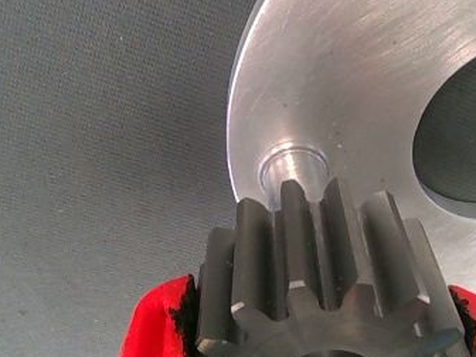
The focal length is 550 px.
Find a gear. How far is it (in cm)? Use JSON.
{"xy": [330, 330], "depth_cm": 7.6}
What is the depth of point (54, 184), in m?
0.14
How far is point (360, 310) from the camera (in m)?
0.07
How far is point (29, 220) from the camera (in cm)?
14.0
